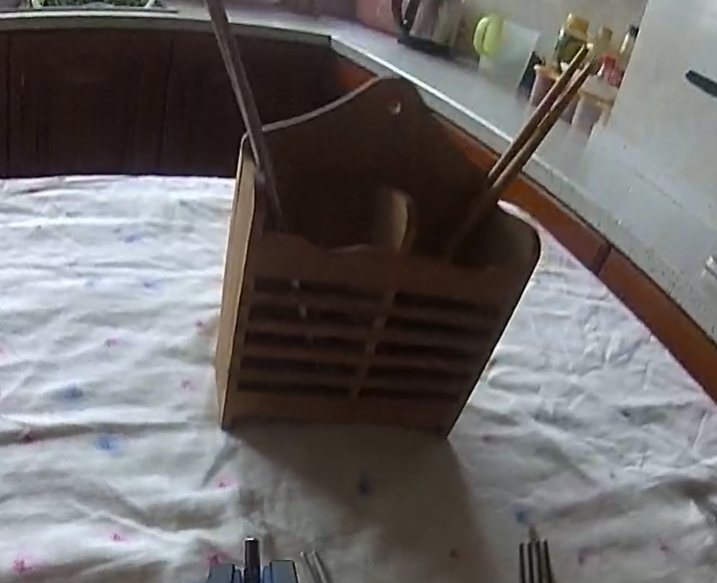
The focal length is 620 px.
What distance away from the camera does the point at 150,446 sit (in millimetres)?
292

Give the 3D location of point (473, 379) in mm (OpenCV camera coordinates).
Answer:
(67, 48, 348)

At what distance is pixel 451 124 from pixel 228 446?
825 millimetres

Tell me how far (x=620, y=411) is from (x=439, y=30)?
4.372 feet

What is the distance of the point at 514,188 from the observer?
2.907ft

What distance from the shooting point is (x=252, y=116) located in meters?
0.285

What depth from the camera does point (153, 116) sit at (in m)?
1.319

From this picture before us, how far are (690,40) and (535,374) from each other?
2.706 feet

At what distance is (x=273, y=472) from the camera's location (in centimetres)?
30.2

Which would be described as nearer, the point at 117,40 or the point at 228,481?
the point at 228,481

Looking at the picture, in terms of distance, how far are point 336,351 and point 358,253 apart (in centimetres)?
5.7

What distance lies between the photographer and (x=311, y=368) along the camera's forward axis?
31.5cm

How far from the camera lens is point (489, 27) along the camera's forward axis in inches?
52.71

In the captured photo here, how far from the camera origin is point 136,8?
1273 mm

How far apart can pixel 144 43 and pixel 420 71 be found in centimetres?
58.1

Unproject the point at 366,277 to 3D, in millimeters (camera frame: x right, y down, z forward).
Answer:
(4, -7, 290)

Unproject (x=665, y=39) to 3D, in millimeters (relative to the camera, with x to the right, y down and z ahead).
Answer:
(564, -476, 953)

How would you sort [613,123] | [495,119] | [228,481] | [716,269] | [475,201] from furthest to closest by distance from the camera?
[613,123] → [495,119] → [716,269] → [475,201] → [228,481]

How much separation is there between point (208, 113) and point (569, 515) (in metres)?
1.254

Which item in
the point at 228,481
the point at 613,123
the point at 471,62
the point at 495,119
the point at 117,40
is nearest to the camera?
the point at 228,481

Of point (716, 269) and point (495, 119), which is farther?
point (495, 119)

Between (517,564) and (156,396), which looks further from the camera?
(156,396)

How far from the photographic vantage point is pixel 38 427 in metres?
0.279
